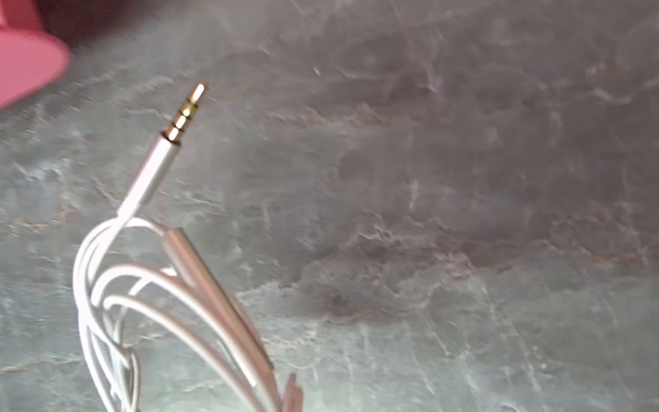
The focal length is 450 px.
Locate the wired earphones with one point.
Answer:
[172,320]

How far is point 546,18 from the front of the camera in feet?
0.590

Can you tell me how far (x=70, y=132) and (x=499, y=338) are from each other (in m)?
0.213

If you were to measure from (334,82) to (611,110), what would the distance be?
0.102 meters

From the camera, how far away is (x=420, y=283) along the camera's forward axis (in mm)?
186

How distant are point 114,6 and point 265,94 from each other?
0.301 ft

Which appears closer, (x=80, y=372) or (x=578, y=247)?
(x=578, y=247)

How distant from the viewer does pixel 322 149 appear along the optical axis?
0.193 meters

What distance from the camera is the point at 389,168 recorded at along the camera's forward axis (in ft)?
0.618

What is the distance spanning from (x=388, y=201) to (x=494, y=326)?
0.059 meters

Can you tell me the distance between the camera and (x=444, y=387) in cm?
18.4

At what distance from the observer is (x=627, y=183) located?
175 millimetres

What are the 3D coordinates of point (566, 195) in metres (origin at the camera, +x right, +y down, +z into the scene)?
(0.085, -0.004, 0.178)

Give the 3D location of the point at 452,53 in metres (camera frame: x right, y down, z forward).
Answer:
(0.047, -0.057, 0.185)

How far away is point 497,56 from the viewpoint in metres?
0.182

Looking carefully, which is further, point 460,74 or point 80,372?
point 80,372

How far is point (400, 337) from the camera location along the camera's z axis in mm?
187
